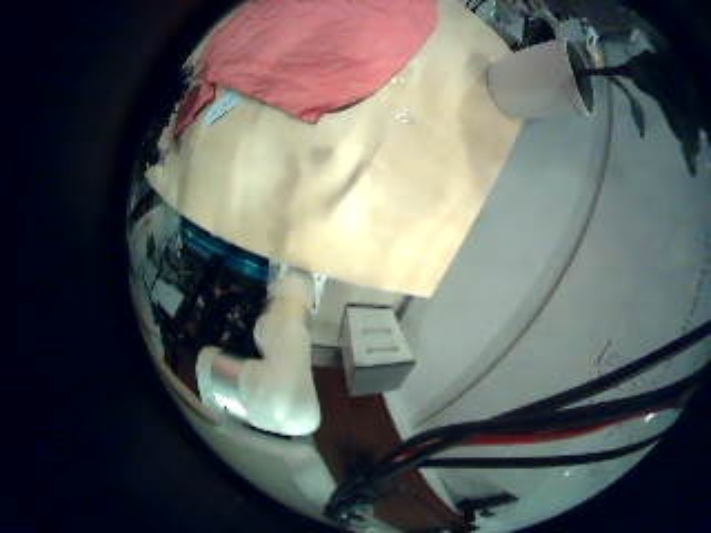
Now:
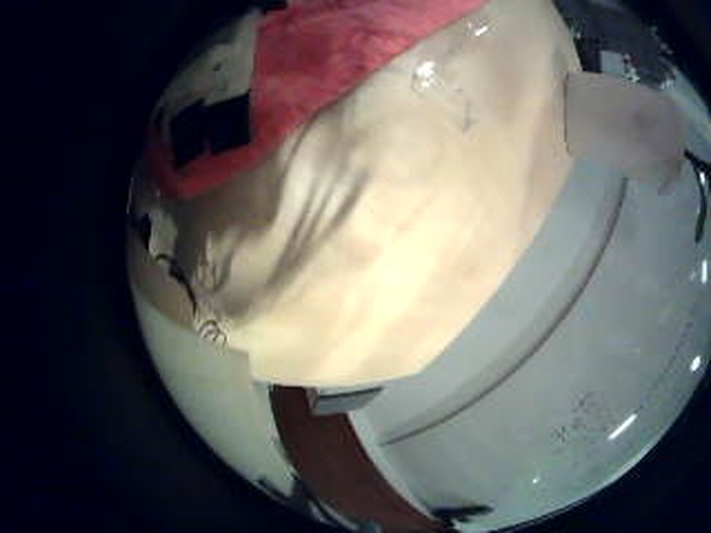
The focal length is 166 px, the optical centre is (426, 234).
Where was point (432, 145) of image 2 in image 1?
[398, 133]
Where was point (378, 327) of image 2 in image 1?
[389, 223]
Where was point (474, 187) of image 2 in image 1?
[423, 146]
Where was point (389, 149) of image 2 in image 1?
[383, 137]
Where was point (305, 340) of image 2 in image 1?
[351, 226]
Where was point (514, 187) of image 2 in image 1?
[453, 144]
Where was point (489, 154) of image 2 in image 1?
[427, 131]
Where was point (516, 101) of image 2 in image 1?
[437, 103]
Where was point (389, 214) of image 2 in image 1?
[386, 159]
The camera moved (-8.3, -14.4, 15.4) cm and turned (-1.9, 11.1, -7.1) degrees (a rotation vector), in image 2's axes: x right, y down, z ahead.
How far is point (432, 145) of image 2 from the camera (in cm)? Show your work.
Match in image 1: (398, 133)
Lens distortion: too large to triangulate
Depth by eye ≈ 10.1 cm
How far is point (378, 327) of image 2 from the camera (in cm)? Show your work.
Match in image 1: (389, 223)
Lens distortion: too large to triangulate
Depth by eye ≈ 15.7 cm
